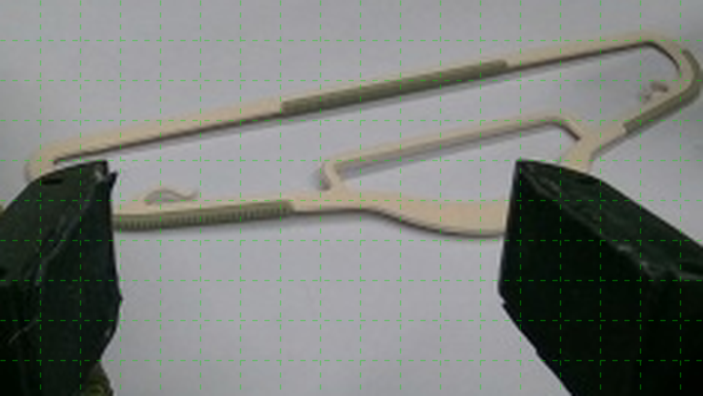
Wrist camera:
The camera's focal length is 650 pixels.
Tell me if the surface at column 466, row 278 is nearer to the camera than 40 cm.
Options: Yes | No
Yes
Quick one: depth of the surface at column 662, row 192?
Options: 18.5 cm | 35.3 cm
35.3 cm
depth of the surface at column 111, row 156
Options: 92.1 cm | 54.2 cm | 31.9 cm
31.9 cm
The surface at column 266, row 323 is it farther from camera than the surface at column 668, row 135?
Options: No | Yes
No
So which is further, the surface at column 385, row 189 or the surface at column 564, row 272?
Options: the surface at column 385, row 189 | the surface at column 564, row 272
the surface at column 385, row 189
